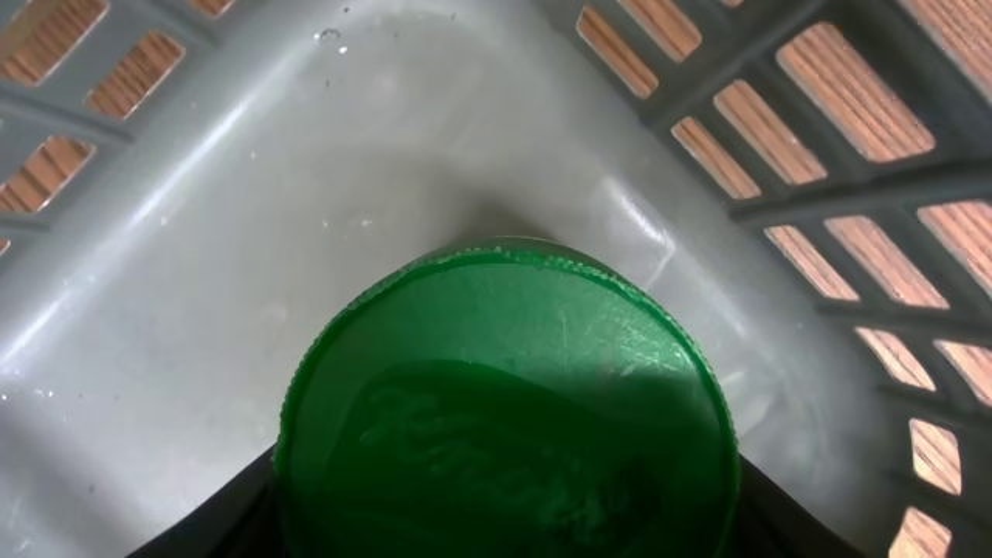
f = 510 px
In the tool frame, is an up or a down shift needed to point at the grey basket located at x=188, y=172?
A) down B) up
B
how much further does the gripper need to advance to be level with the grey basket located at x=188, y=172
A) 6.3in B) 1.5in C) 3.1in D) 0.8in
C
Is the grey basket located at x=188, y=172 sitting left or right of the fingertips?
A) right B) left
B
